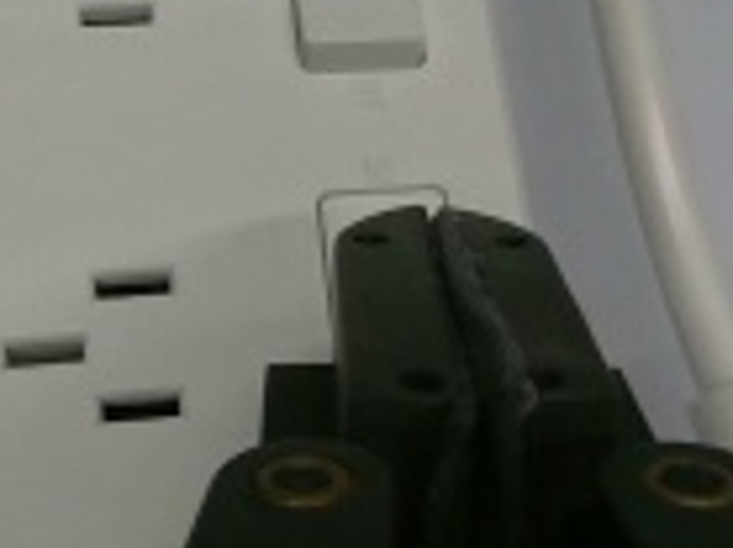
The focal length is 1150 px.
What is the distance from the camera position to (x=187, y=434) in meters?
0.11

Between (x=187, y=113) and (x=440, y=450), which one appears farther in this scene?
(x=187, y=113)

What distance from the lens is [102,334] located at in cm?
11.4

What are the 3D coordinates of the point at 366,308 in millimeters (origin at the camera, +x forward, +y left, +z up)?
(90, 0, -3)

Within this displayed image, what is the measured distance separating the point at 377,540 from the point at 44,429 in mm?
53

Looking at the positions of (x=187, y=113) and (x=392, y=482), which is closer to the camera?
(x=392, y=482)

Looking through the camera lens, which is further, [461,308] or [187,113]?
[187,113]

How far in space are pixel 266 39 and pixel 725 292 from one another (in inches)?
2.33

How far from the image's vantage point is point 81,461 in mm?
110

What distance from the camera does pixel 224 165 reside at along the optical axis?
0.402ft

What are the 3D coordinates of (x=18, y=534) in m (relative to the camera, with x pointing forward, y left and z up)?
(0.107, 0.033, -0.025)

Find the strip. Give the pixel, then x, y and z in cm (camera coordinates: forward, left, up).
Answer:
(81, 65), at (12.5, 3.1, 2.3)

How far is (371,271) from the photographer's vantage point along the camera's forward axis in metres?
0.09

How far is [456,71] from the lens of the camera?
0.13 m

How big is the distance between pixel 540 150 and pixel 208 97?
50mm

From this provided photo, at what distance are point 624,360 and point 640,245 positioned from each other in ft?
0.05

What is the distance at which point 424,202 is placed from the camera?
124mm

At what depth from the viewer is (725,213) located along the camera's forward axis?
0.512 feet
